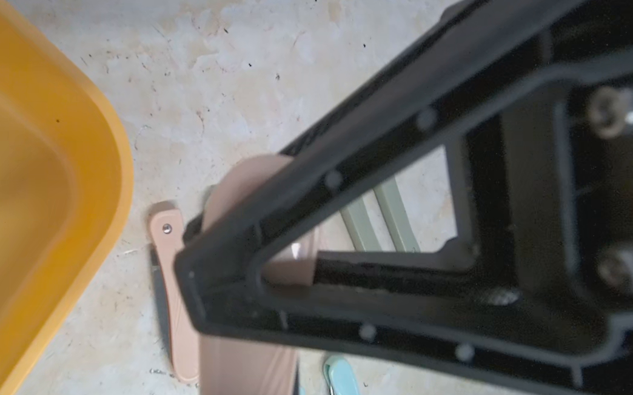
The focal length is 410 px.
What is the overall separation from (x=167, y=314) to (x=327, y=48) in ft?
0.796

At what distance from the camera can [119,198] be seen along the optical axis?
6.37 inches

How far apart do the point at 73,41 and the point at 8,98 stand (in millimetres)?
52

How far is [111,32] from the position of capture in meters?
0.230

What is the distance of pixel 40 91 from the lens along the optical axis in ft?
0.554

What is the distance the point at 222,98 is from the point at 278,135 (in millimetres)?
52

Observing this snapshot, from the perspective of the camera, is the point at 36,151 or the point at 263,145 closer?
the point at 36,151

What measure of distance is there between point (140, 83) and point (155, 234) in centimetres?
9.0

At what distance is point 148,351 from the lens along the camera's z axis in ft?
0.733

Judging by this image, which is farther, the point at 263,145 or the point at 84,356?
the point at 263,145

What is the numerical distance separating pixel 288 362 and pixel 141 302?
0.176 meters

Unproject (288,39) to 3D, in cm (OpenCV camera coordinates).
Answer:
(-2.4, -11.6, 32.8)

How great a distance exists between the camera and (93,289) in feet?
0.675

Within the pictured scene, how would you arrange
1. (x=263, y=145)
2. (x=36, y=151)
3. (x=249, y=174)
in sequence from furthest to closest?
(x=263, y=145) > (x=36, y=151) > (x=249, y=174)

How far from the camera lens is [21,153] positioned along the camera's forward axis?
0.614ft

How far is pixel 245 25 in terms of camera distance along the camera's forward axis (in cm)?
30.0

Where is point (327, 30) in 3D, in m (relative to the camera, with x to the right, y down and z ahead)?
(0.006, -0.132, 0.359)

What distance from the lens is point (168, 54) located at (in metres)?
0.255

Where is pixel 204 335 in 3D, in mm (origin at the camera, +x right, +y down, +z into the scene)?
(-21, 24, 73)

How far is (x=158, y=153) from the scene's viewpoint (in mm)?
242

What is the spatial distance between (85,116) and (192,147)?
0.308 feet

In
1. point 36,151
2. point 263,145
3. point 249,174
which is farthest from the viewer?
point 263,145

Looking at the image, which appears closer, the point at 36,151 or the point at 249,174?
the point at 249,174
